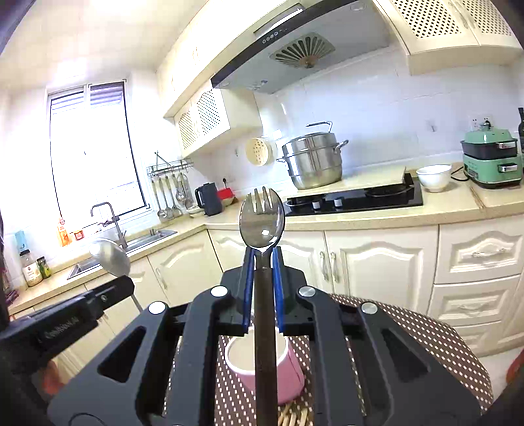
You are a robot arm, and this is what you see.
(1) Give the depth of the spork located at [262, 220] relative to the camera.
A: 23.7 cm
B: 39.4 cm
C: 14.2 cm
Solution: C
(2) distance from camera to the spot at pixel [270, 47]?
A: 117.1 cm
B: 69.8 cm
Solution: B
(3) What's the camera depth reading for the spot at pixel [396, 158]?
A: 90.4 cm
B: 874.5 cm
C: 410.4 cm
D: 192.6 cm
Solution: A
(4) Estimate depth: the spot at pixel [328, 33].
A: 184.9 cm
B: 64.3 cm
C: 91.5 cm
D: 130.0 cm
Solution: B
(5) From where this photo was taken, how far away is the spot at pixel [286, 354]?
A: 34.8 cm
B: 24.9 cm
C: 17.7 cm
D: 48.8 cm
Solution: C
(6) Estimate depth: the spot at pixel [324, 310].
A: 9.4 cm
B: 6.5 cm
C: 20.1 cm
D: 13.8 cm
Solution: B
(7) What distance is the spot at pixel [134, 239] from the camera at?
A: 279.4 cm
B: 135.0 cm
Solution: B
